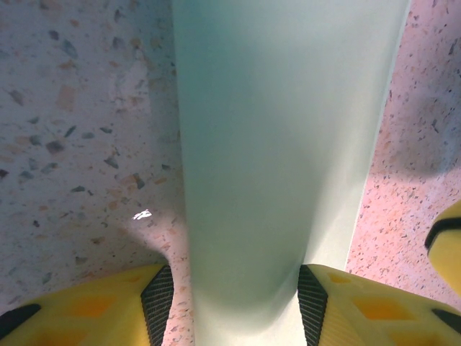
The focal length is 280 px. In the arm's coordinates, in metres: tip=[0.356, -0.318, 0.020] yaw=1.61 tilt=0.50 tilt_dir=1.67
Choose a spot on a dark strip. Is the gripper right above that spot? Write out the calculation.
Dark strip: pixel (447, 223)
Going straight down, the gripper lands at: (224, 261)
Offset right in the image ≈ 0.073 m
Offset up in the image ≈ 0.011 m
Image right, in the arm's axes = (cos(yaw), sin(yaw)) = (cos(1.61), sin(1.61)) = (-0.039, 0.999)
Image up, in the arm's axes = (-sin(yaw), cos(yaw)) = (-0.999, -0.039)
Move = offset right * image right + offset up * image up = 0.073 * (-0.039, 0.999) + 0.011 * (-0.999, -0.039) = (-0.014, 0.072) m
New position = tip + move = (0.356, -0.318) + (-0.014, 0.072) = (0.342, -0.246) m
Length of the move = sqrt((-0.014)^2 + 0.072^2) = 0.073 m
Lined up (within 0.02 m)? 0.073 >= 0.02, so no
